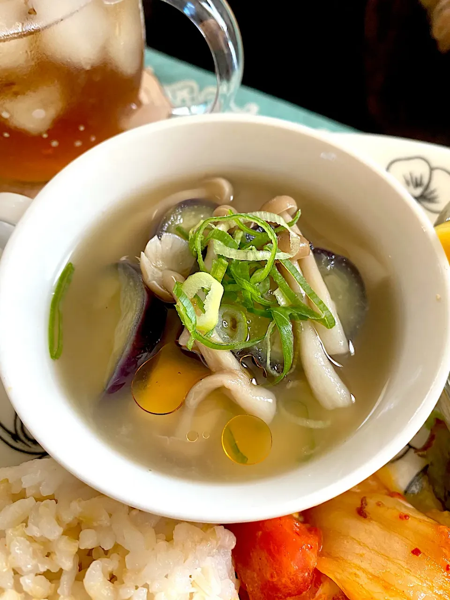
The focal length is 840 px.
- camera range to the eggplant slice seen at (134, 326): 8.3 inches
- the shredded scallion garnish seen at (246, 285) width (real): 1.7 inches
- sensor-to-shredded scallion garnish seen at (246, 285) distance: 8.1 inches
